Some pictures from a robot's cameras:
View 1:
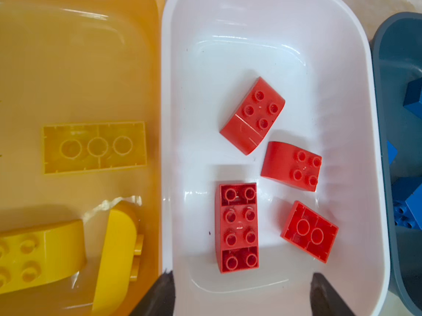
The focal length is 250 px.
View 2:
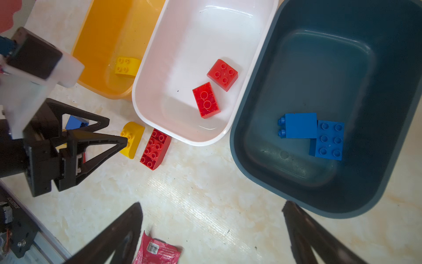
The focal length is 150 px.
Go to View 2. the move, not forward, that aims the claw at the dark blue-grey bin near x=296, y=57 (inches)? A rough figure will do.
right 5 / up 3
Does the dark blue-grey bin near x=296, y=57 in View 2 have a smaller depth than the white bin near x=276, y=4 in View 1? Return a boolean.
False
